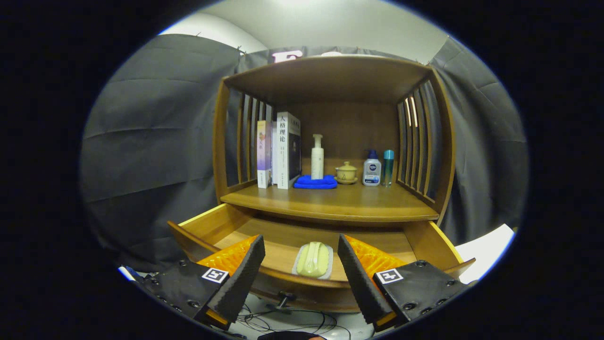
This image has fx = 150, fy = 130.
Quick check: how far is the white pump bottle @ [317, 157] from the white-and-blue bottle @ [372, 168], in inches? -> approximately 7.7 in
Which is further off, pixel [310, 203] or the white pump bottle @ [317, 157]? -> the white pump bottle @ [317, 157]
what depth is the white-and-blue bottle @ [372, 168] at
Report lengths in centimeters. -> approximately 50.1 cm
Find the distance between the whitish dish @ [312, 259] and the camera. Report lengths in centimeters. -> approximately 25.2 cm
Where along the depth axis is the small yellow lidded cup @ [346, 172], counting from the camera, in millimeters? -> approximately 528 mm
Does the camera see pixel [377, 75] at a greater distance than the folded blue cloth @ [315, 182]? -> no
